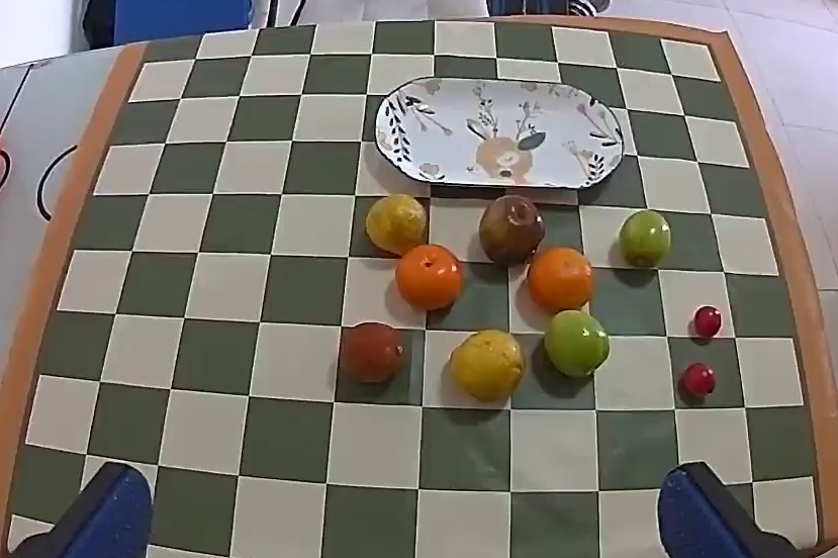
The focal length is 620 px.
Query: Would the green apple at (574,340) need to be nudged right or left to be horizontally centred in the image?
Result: Left.
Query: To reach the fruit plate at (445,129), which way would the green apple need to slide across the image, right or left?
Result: Left.
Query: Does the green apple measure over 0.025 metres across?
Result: Yes.
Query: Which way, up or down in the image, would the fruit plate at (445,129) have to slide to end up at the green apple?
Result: Down.
